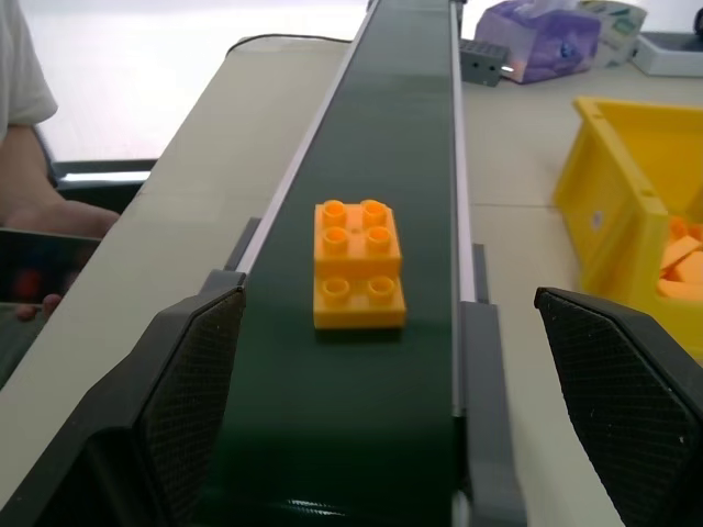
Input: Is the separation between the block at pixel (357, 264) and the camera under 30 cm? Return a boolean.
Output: true
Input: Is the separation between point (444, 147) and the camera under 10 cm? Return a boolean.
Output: false
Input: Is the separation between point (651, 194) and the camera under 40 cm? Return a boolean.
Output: true
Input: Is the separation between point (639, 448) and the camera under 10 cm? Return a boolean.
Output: true
